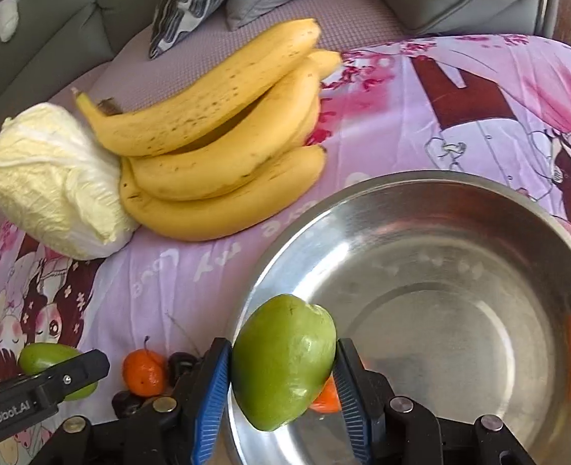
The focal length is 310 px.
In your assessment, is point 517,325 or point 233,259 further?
point 233,259

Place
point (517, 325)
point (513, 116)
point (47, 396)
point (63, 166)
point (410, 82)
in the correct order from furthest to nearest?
1. point (410, 82)
2. point (513, 116)
3. point (63, 166)
4. point (517, 325)
5. point (47, 396)

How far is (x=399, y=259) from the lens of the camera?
0.625 feet

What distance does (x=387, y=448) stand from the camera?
0.198ft

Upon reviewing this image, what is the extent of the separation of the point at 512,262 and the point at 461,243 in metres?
0.037

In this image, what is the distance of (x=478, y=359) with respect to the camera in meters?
0.147

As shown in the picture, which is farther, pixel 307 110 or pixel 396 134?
pixel 396 134

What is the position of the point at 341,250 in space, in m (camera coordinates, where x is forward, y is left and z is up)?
(0.199, -0.036, -0.012)

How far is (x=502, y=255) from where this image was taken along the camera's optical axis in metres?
0.163

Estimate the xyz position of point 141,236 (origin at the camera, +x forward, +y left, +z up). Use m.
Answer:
(0.276, 0.137, -0.002)

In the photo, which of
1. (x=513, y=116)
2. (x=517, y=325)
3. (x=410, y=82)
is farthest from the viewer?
(x=410, y=82)

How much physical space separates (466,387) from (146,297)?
24.8 centimetres

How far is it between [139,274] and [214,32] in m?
0.402

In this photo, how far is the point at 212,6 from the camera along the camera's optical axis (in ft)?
1.332

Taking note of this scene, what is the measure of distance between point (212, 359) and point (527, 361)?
0.178 meters

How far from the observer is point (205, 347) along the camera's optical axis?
8.14 inches

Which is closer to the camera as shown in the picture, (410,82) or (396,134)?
(396,134)

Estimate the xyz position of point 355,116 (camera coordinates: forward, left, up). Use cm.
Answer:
(26.0, -6.3, 10.5)

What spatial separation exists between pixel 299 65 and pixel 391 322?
0.619ft

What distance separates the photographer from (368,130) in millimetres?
248

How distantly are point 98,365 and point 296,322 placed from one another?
0.413 ft

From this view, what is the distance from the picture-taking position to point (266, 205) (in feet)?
0.762

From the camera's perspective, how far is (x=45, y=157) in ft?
0.529
